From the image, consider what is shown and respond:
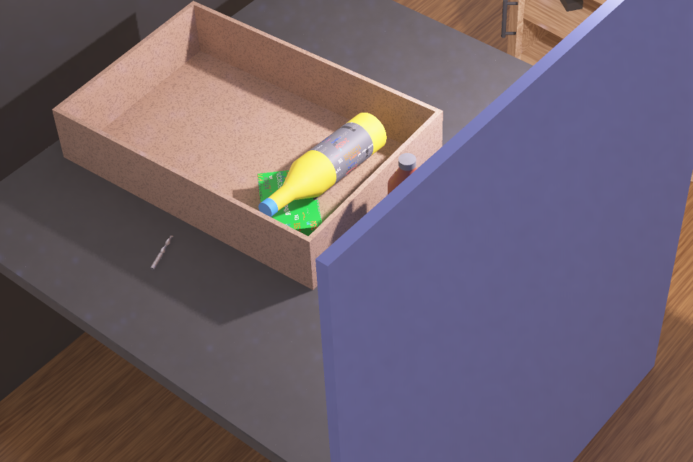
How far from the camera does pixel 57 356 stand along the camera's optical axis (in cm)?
320.4

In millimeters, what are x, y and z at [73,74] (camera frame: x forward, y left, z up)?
(2823, 555, 318)

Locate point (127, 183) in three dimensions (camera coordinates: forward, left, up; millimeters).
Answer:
(2566, 405, 87)

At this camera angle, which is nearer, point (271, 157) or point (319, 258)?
point (319, 258)

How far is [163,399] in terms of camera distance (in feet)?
10.20

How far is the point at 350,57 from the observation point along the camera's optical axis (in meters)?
2.83

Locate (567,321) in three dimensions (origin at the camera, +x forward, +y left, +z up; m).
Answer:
(2.510, -0.400, -0.164)

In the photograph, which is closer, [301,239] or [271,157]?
[301,239]

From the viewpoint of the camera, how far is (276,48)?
8.861ft

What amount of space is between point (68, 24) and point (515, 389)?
1.13m

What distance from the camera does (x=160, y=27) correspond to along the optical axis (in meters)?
2.73

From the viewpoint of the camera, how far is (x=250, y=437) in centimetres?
218.5

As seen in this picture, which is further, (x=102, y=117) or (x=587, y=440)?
(x=587, y=440)

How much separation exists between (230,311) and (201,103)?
1.803 feet

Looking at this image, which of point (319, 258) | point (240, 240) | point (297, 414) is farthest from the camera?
point (240, 240)

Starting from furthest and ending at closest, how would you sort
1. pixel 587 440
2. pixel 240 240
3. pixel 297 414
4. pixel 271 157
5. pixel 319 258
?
pixel 587 440 > pixel 271 157 > pixel 240 240 > pixel 297 414 > pixel 319 258

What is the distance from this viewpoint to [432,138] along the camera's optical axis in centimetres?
254.0

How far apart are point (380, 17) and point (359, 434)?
1.18 meters

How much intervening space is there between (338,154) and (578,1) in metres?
1.49

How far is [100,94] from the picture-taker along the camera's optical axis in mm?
2653

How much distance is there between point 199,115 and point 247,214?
1.366ft

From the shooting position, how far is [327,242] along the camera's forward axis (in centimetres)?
236.4

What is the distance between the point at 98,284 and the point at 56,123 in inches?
14.03
